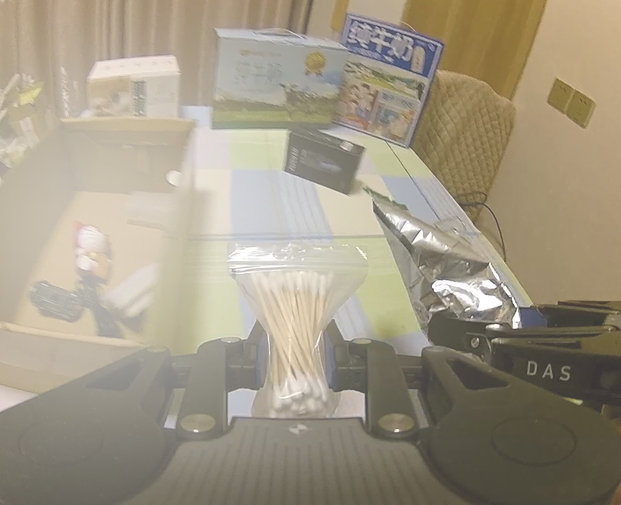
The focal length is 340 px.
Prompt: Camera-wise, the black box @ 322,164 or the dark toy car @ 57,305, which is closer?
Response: dark toy car

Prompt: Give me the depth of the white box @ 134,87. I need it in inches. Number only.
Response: 20.0

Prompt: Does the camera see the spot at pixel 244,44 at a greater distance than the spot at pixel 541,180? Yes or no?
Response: no

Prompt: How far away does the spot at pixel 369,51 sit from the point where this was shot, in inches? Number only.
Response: 25.3

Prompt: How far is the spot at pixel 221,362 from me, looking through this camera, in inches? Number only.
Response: 3.4

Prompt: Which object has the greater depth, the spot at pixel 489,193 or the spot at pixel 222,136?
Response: spot at pixel 489,193

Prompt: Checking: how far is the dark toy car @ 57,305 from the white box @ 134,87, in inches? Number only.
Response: 16.9

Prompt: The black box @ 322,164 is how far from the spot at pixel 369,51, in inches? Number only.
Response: 12.9

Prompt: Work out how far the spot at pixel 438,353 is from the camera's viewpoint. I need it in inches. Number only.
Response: 3.5

